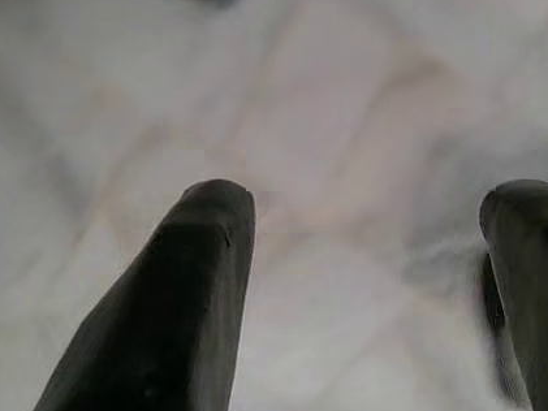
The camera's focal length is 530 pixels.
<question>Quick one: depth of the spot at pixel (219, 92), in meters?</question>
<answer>0.776 m</answer>
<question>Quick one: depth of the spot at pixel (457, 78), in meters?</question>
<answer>0.659 m</answer>
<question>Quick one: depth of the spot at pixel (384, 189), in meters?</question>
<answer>0.678 m</answer>
